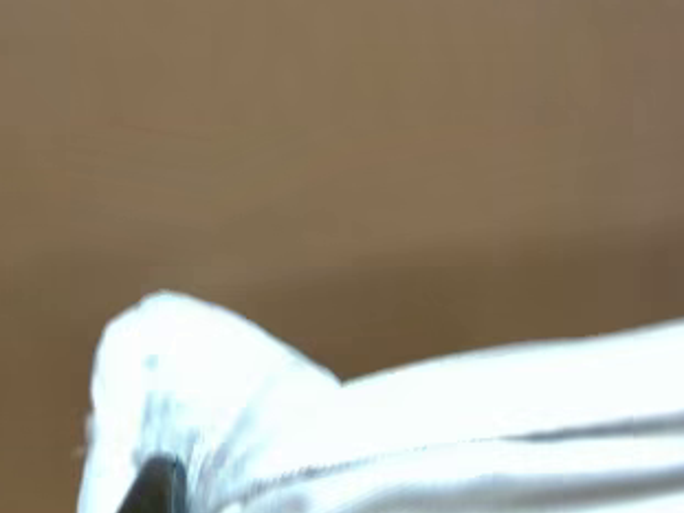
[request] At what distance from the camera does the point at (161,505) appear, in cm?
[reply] Around 7.7cm.
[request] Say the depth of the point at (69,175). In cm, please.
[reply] 34.5cm, roughly.
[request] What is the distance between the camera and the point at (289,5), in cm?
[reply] The depth is 32.8cm.
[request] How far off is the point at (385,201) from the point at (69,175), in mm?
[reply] ~178mm
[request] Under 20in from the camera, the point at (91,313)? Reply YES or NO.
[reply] YES
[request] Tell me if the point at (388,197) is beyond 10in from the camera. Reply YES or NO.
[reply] YES
